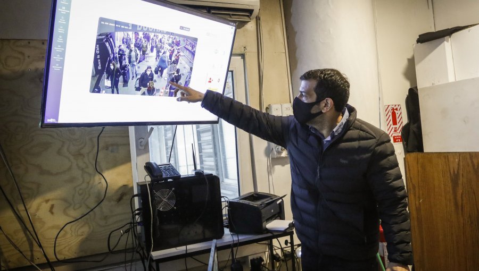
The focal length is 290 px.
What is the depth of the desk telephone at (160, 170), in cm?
163.9
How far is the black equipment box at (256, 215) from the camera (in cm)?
180.9
